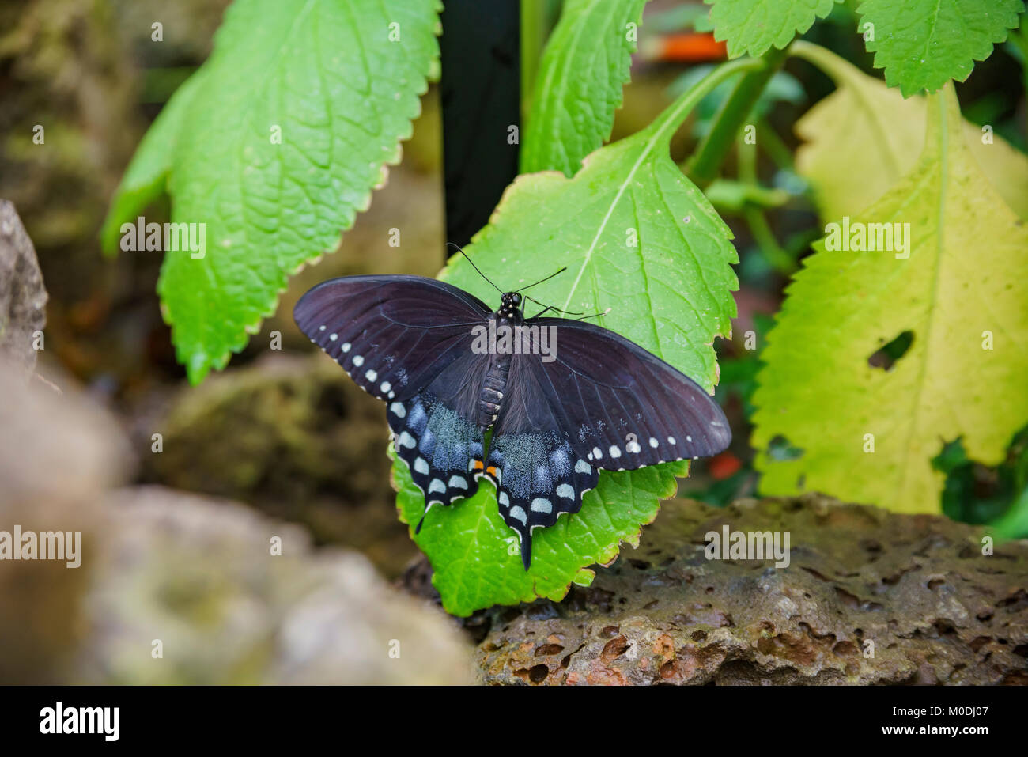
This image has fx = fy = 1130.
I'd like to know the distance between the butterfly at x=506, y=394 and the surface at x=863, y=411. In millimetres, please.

around 91 millimetres

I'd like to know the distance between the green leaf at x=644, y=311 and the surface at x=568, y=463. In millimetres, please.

around 37 millimetres

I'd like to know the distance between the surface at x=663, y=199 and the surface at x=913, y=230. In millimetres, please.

around 65 millimetres

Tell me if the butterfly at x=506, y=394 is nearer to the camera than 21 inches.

yes

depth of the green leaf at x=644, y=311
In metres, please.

around 0.243 metres

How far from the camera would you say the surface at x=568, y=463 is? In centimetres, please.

around 23.8 centimetres

